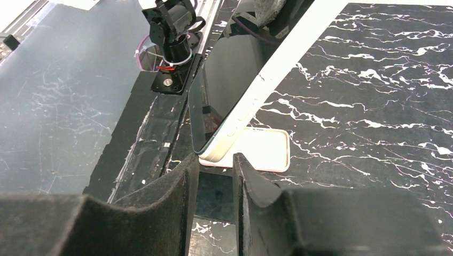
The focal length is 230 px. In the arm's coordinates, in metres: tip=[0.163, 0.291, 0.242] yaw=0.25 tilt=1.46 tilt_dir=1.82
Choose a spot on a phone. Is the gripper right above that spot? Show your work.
Phone: at (230, 90)
Where the gripper would land: (214, 157)
Offset right in the picture ~ 0.013 m
Offset up in the picture ~ 0.017 m
Picture right, in the arm's axes = (cos(yaw), sin(yaw)) = (cos(0.25), sin(0.25)) = (0.969, 0.247)
Picture up, in the arm's axes = (-sin(yaw), cos(yaw)) = (-0.247, 0.969)
Move = offset right * picture right + offset up * picture up = 0.013 * (0.969, 0.247) + 0.017 * (-0.247, 0.969) = (0.008, 0.020) m
Target = tip + move = (0.163, 0.291) + (0.008, 0.020) = (0.171, 0.311) m
Distance to move = sqrt(0.008**2 + 0.020**2) = 0.022 m
Lined up (within 0.02 m)? 0.022 >= 0.02, so no
